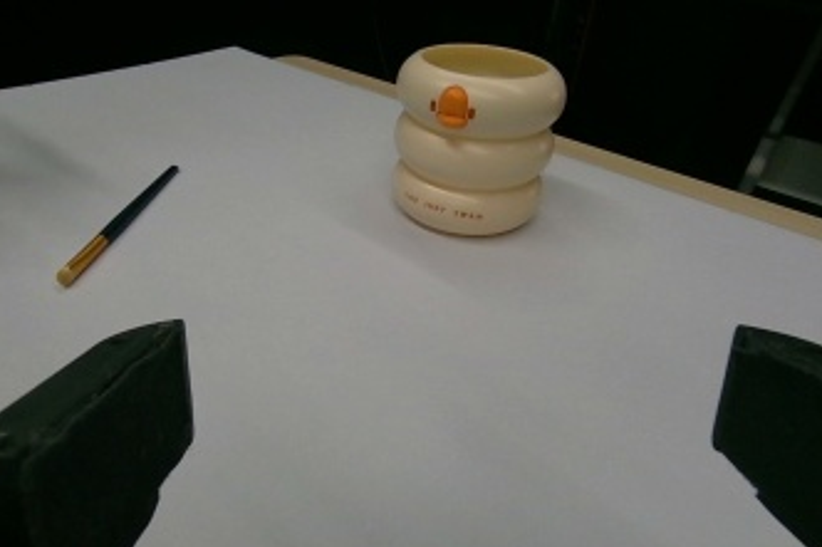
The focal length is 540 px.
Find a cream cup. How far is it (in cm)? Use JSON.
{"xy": [481, 92], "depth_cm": 29.3}
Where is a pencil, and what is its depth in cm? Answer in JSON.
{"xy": [122, 219], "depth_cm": 34.1}
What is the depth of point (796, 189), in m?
1.477
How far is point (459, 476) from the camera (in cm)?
20.9
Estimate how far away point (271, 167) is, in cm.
41.9
